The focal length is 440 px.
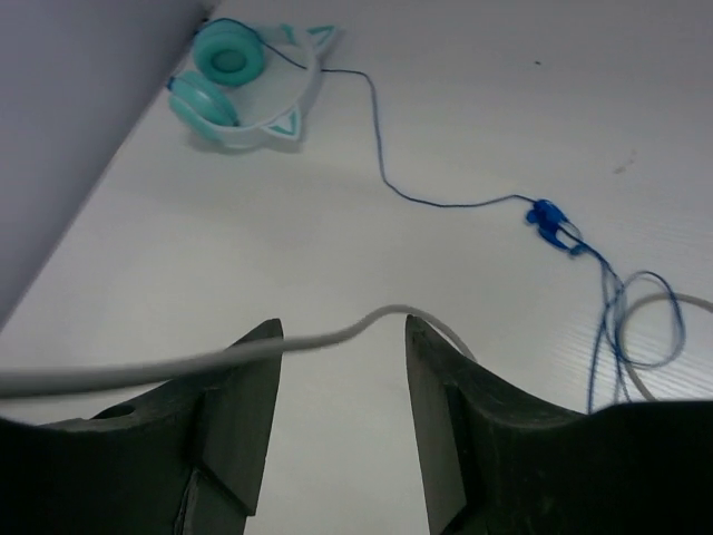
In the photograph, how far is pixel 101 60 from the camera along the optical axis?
0.663 metres

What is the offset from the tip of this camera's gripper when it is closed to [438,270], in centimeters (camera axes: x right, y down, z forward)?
(7.5, -2.0, 23.7)

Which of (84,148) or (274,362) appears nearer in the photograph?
(274,362)

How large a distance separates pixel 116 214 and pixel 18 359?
223 mm

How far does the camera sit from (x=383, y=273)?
1.330 feet

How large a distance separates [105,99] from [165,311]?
0.407 m

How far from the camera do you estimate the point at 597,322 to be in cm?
32.2

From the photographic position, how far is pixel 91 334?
0.526 meters

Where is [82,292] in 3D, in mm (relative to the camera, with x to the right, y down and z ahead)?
(-356, 28, 563)

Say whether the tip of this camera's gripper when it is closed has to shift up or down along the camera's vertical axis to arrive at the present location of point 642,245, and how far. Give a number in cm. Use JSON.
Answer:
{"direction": "up", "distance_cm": 3.8}

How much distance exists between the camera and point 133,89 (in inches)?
27.96

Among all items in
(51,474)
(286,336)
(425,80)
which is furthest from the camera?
(425,80)

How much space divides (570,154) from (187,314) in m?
0.411

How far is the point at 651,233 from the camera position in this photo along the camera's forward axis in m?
0.330

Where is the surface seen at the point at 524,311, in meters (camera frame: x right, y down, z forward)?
(0.130, 0.032, 0.345)

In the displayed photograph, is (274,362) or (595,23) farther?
(595,23)

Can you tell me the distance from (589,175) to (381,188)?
0.188 metres

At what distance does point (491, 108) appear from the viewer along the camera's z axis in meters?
0.429

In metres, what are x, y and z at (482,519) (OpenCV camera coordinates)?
(0.019, 0.038, 0.066)

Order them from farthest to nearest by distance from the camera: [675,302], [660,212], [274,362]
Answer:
[660,212] > [675,302] > [274,362]

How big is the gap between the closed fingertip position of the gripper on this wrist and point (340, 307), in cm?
26.2

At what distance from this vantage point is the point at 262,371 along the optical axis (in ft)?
0.381

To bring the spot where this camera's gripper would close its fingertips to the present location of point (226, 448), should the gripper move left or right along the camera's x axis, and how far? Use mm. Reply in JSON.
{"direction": "left", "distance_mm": 21}

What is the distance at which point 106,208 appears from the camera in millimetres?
612

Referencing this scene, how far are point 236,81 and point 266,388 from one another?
56.9 centimetres

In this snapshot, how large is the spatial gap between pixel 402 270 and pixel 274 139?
0.818 feet
